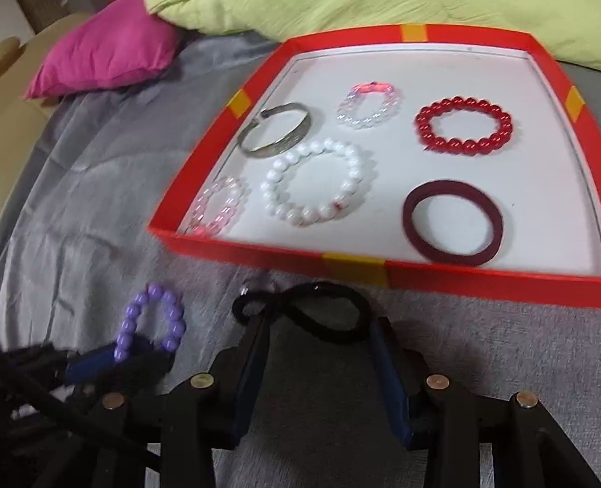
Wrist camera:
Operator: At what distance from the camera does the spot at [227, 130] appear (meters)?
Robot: 0.238
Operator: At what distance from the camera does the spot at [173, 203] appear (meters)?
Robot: 0.198
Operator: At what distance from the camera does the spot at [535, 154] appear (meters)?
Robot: 0.141
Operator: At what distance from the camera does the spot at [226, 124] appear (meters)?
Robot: 0.236
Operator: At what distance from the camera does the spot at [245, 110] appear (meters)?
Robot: 0.253
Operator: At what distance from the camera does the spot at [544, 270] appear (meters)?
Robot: 0.109
